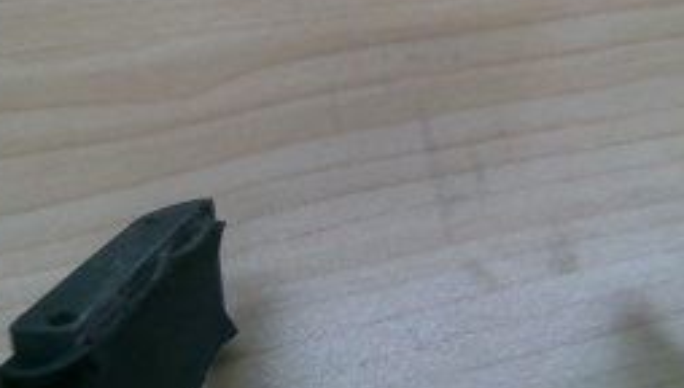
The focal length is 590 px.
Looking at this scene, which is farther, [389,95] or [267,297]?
[389,95]

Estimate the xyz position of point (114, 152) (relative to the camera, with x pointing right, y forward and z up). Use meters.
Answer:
(-0.049, 0.132, 0.009)

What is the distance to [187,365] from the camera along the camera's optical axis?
8.4 cm

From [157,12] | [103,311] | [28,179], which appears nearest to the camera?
[103,311]

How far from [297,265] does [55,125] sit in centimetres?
6.5

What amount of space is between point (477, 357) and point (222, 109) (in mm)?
77

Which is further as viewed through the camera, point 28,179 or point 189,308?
point 28,179

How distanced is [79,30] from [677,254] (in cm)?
14.6

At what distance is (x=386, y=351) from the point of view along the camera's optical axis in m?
0.107

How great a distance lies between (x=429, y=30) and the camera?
0.143 metres

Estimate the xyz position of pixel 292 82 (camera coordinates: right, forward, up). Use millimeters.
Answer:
(-11, 138, 26)

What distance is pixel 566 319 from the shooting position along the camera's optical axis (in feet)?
0.353

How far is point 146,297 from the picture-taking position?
0.246ft

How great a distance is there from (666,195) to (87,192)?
12.2 cm

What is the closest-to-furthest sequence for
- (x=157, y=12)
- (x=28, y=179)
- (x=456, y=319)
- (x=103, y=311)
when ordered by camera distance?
(x=103, y=311), (x=456, y=319), (x=28, y=179), (x=157, y=12)

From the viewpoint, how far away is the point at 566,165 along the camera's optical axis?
0.123 m

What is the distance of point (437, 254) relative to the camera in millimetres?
115

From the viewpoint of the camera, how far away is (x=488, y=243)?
116mm

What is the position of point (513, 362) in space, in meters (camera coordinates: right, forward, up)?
(0.032, 0.105, -0.031)

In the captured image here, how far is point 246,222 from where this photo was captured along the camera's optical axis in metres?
0.122

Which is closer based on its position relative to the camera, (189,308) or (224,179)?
(189,308)

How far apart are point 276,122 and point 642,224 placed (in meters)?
0.082

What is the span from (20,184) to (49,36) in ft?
0.135
